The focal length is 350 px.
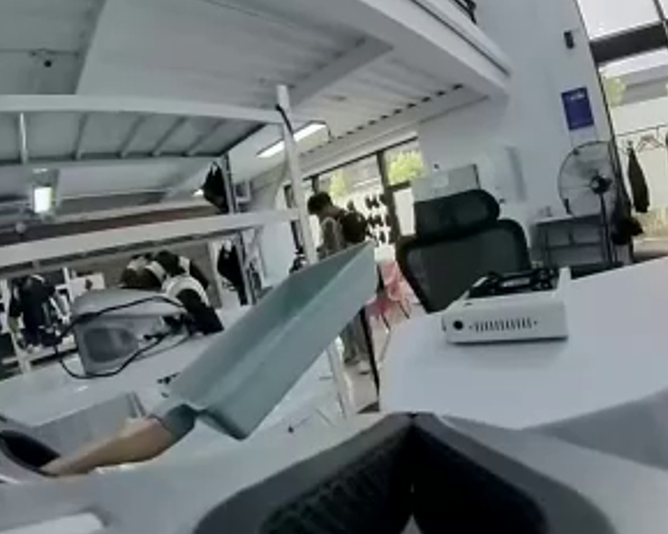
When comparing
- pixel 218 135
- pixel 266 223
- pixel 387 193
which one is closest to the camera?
pixel 266 223

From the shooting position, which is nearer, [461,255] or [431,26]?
[461,255]

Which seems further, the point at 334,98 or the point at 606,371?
the point at 334,98

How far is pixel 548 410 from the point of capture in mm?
386

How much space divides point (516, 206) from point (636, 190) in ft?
4.318

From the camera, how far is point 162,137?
1.407 m

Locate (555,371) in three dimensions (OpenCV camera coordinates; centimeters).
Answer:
(34.3, 17.3, 47.1)

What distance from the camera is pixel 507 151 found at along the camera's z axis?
3474 millimetres

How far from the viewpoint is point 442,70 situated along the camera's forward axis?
9.106ft

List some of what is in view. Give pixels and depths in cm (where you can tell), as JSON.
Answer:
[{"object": "pan", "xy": [278, 320]}, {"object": "stove", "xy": [507, 315], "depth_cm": 61.9}]

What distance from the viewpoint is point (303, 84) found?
3.153 meters

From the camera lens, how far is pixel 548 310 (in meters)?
0.564

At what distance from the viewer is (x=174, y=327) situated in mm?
1307

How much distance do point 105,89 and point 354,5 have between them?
2204 mm

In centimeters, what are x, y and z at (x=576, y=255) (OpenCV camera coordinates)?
(264.5, -9.8, 324.3)

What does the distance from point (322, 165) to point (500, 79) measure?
3.008 m

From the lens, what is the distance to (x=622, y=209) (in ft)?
8.929

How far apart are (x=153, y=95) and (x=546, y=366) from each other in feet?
11.750
